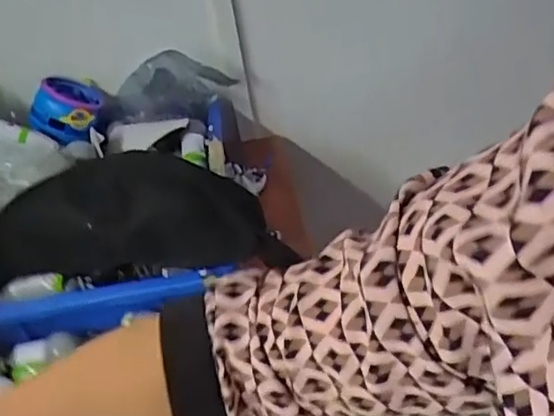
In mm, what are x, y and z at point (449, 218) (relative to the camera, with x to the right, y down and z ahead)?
(62, 4, 229)

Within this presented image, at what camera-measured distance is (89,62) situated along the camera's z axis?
781 mm

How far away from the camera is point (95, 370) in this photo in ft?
1.069

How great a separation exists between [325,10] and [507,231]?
0.168m

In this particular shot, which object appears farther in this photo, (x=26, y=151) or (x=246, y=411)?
(x=26, y=151)

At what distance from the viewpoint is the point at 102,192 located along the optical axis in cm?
56.7

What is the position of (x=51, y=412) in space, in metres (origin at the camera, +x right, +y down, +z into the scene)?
(-0.113, 0.103, 0.316)

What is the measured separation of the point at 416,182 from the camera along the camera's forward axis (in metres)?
0.279

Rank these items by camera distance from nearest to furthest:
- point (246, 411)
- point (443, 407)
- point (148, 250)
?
1. point (443, 407)
2. point (246, 411)
3. point (148, 250)

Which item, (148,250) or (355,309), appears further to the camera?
(148,250)

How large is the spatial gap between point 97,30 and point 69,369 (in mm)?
443

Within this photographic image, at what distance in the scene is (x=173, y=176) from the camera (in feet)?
1.824

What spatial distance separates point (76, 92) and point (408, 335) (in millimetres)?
621

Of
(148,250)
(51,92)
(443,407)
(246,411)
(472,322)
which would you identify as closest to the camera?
(472,322)

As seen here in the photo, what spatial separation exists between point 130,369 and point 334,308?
0.120 m

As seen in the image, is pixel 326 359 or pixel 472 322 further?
pixel 326 359

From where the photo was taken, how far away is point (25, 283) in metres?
0.609

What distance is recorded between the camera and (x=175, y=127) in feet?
2.423

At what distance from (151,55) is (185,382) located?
43.4 cm

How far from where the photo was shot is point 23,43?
0.794 meters

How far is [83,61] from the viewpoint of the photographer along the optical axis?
0.786m

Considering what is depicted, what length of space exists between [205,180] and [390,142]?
178mm

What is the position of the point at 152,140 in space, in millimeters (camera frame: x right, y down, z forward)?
(-149, -80, 757)
